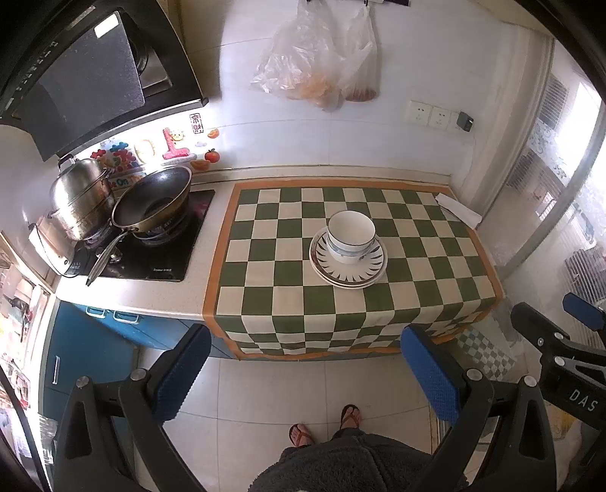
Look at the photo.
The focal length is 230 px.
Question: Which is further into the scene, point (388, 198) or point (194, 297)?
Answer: point (388, 198)

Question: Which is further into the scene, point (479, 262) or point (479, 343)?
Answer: point (479, 343)

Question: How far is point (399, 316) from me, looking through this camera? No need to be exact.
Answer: 21 inches

